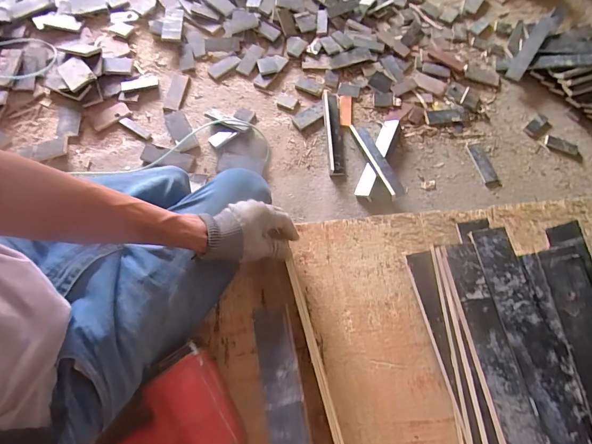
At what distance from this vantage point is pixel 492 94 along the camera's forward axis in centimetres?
166.1

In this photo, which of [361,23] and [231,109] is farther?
[361,23]

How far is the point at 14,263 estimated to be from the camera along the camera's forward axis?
38.8cm

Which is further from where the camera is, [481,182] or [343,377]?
[481,182]

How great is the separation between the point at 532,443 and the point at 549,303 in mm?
184

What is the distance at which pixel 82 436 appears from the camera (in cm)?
38.5

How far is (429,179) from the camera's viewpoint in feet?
4.727

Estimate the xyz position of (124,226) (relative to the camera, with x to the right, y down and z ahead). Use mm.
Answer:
(-198, 5, 404)

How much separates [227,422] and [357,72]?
1585 millimetres

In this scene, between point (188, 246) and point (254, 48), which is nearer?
point (188, 246)

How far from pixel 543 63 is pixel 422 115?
68.9 centimetres

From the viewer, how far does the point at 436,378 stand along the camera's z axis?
52.1cm

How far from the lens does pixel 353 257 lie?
1.958ft

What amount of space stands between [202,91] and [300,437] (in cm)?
152.8

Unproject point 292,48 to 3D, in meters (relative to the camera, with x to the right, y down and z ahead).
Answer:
(-0.019, -0.846, 1.694)

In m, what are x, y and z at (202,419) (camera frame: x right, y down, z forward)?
(-0.115, 0.242, 0.427)

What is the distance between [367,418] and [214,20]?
5.990 ft

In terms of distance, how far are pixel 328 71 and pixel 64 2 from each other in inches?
54.07

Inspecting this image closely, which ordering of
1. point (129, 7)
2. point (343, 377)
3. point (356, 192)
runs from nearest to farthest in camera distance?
point (343, 377) < point (356, 192) < point (129, 7)

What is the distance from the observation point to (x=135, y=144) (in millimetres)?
1453

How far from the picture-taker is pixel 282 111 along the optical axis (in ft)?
5.091

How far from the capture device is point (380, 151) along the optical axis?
1.473 metres

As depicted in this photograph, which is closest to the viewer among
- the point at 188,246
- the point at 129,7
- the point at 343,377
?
the point at 188,246
